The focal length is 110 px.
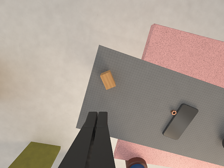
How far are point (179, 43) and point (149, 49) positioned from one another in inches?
3.54

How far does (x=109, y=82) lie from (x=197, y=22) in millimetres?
1367

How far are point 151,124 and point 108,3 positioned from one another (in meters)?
1.174

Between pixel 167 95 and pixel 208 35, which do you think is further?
pixel 208 35

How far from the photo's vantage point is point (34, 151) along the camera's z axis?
55.60 inches

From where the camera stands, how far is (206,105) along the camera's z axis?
0.394 meters

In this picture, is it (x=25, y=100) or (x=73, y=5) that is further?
(x=25, y=100)

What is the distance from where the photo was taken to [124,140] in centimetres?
43.3

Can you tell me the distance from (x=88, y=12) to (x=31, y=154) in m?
1.816

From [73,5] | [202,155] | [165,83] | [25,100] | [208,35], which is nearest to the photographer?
[165,83]

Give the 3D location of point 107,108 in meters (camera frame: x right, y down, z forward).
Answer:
(-0.017, 0.087, 0.391)

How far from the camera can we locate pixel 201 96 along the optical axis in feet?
1.258

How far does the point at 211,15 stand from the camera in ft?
3.651

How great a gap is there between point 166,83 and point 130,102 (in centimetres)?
13.9

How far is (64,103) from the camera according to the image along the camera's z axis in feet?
4.507

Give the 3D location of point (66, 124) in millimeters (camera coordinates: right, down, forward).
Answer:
(-615, 554, 1462)

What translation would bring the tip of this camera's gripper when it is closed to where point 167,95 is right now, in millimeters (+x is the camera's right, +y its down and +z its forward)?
(211, 5, 276)

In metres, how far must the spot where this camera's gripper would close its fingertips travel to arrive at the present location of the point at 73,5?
1.318

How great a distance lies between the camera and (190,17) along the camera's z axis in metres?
1.116

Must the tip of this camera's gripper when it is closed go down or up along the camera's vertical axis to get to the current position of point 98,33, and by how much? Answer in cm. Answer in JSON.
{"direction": "up", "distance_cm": 57.3}

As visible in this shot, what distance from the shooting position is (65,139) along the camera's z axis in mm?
1531

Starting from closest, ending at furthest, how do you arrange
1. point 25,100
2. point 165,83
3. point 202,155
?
point 165,83
point 202,155
point 25,100

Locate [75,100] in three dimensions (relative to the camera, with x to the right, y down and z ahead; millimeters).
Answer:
(-467, 206, 1361)

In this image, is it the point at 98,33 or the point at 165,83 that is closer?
the point at 165,83

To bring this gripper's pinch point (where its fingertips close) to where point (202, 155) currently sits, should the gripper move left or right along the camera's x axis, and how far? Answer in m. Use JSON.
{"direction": "right", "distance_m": 0.401}

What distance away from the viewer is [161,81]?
1.199ft

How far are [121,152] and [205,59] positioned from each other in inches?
18.22
